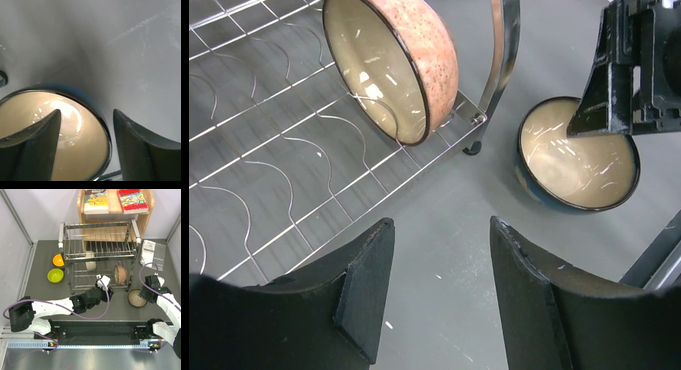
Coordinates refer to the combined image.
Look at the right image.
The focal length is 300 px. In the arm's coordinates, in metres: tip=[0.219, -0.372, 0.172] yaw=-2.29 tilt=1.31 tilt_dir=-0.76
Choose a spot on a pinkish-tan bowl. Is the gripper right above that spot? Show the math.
Pinkish-tan bowl: pixel (424, 54)
Going straight down, the gripper lands at: (418, 274)
Error right in the image ≈ -0.012 m
Error up in the image ≈ 0.113 m
Image right, in the arm's axes = (cos(yaw), sin(yaw)) = (cos(-2.29), sin(-2.29)) = (-0.659, -0.752)
Image up, in the arm's axes = (-sin(yaw), cos(yaw)) = (0.752, -0.659)
Move = error right · image right + error up · image up = -0.012 · (-0.659, -0.752) + 0.113 · (0.752, -0.659) = (0.093, -0.065) m
Target = tip + move = (0.219, -0.372) + (0.093, -0.065) = (0.312, -0.437) m
Length of the move = √(0.093² + (-0.065)²) = 0.113 m
Lined up (within 0.02 m)? 0.113 ≥ 0.02, so no
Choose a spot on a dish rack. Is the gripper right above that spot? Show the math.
Dish rack: pixel (503, 70)
Going straight down, the gripper lands at: (418, 274)
Error right in the image ≈ 0.052 m
Error up in the image ≈ 0.135 m
Image right, in the arm's axes = (cos(yaw), sin(yaw)) = (cos(-2.29), sin(-2.29)) = (-0.659, -0.752)
Image up, in the arm's axes = (-sin(yaw), cos(yaw)) = (0.752, -0.659)
Move = error right · image right + error up · image up = 0.052 · (-0.659, -0.752) + 0.135 · (0.752, -0.659) = (0.067, -0.128) m
Target = tip + move = (0.219, -0.372) + (0.067, -0.128) = (0.286, -0.500) m
Length of the move = √(0.067² + (-0.128)²) = 0.144 m
Lined up (within 0.02 m)? 0.144 ≥ 0.02, so no
